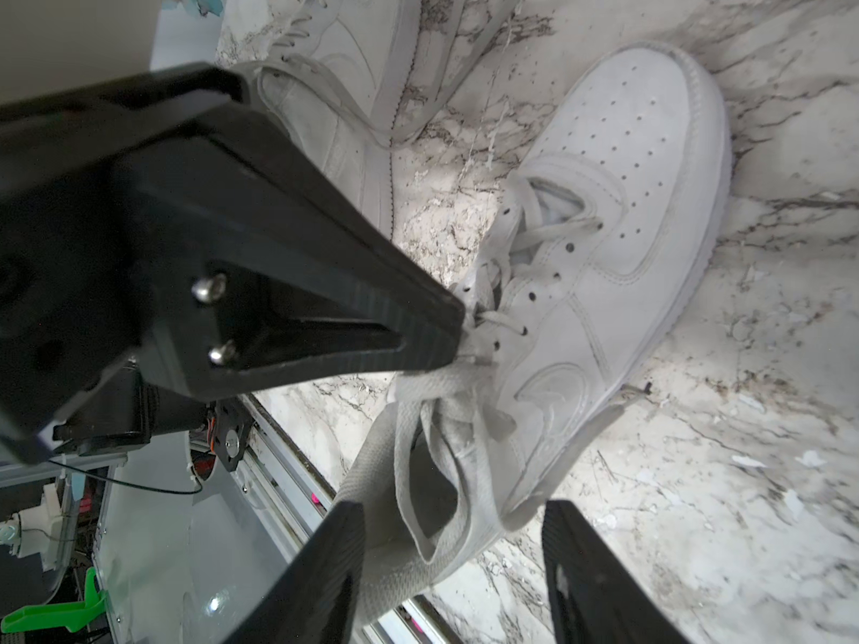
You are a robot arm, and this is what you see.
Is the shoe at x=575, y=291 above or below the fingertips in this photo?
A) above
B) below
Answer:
A
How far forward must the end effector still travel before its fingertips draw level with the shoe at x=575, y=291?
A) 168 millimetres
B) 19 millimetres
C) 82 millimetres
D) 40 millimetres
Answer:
C
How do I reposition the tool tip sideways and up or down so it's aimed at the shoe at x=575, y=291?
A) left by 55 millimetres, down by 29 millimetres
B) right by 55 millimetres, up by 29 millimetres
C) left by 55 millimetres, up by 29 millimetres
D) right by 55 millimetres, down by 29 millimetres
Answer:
B
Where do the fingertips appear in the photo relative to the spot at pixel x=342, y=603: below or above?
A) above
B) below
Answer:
A
